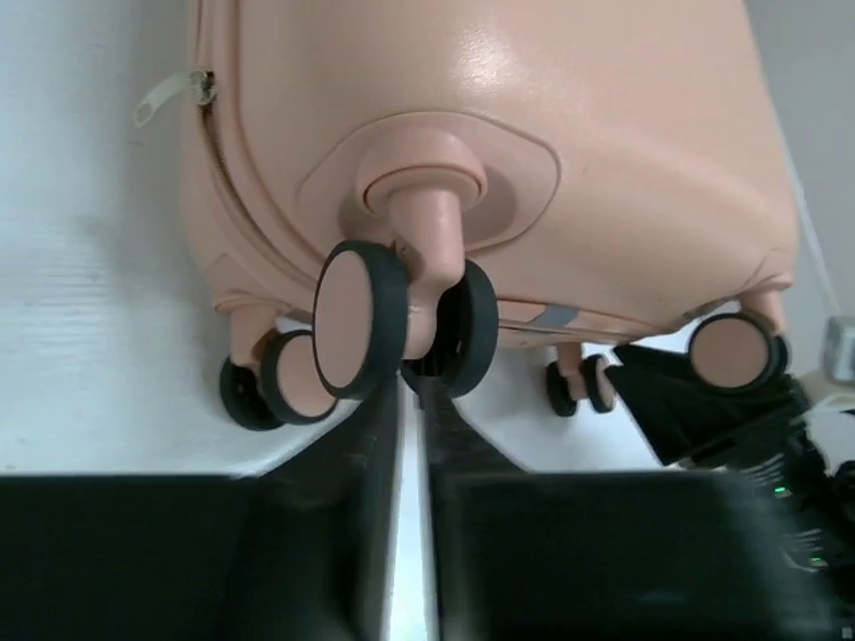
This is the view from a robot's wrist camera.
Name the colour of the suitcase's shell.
Pale pink or peach
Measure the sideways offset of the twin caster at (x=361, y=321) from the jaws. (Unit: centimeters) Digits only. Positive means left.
1.6
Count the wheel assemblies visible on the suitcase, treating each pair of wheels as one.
There are four wheel assemblies.
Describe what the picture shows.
A suitcase with its casters towards the camera is seen against a pale background, with dark gripper fingers in the foreground and part of a dark robotic device at the right.
